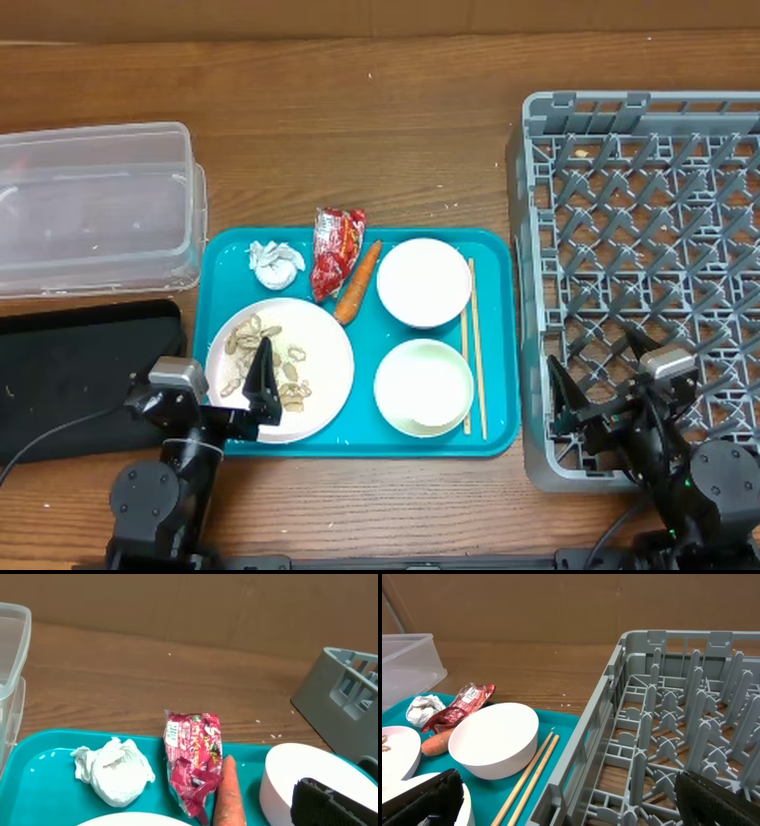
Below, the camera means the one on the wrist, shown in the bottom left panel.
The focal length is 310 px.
Input: Determine the axial distance between the fingertips and the tissue at pixel (114, 774). (Unit: mm) A rough figure will do. Digits only.
Output: 142
Input: how far sideways is the tissue at pixel (114, 774) from the tool tip
(Unit: mm) A rough figure will do.
Output: left: 27
